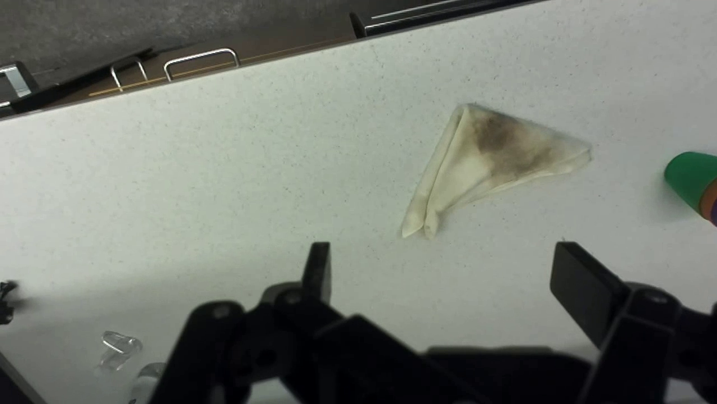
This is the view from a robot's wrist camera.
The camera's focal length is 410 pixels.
For this image, is the camera closer to the cloth at (498,152) or not, when compared with the point at (143,377)? Yes or no? Answer: yes
Between the point at (407,45) and the cloth at (498,152), how far is it? Tell me briefly. Answer: Roughly 17.9cm.
Can you measure the point at (539,300) to the point at (142,306)? Tell me briefly. Answer: 65.5cm or so.
How far from the point at (167,388) is the point at (143,377)? Answer in a sentence. Answer: The distance is about 77.6cm.
